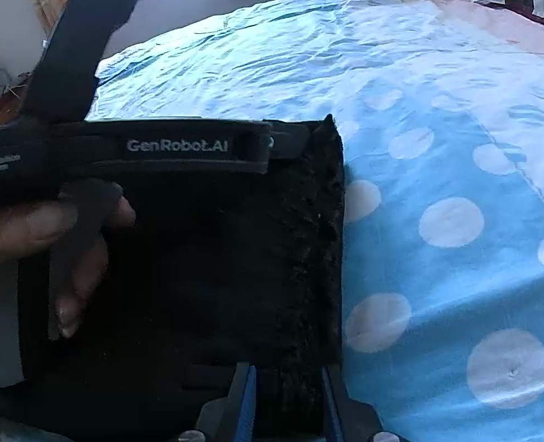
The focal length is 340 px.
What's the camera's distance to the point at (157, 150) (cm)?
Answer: Approximately 11.2 centimetres.
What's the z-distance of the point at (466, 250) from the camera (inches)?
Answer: It's 4.9 inches away.
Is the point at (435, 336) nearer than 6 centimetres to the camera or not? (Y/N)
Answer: N
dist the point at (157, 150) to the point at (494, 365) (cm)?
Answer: Close to 13.6 centimetres.
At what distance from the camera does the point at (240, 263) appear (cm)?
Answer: 15.2 centimetres from the camera.
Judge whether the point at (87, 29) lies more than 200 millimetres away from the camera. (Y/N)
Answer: N
